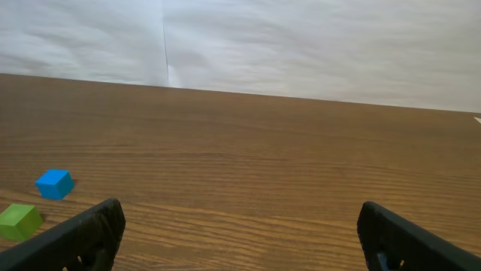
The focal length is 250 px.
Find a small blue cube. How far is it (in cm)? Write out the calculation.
Location: (54, 184)
Opposite edges: (45, 172), (65, 195)
Size in the image = sqrt((65 - 45)**2 + (195 - 172)**2) = 30 px
True size ~ 3.9 cm
Distance from the camera = focal length * true size / size in the image = 250 * 3.9 / 30 = 32.5 cm
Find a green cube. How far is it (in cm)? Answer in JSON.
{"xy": [20, 218], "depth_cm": 25.6}
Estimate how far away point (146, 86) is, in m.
0.642
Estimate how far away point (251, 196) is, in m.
0.336
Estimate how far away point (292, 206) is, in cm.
32.4
